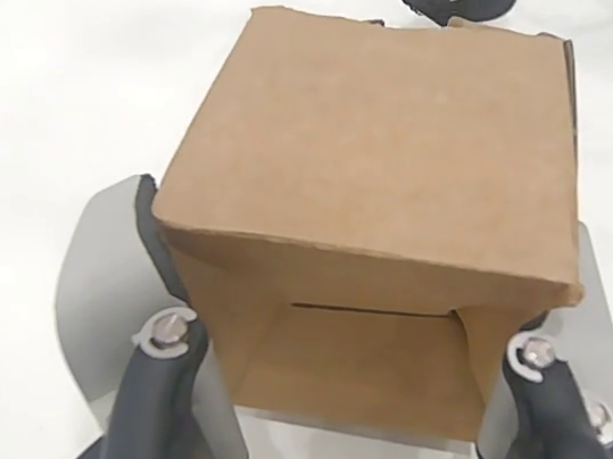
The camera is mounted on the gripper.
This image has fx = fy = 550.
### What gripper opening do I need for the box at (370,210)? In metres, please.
0.081 m, roughly.

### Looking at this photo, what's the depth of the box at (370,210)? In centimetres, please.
10.7 cm or so.

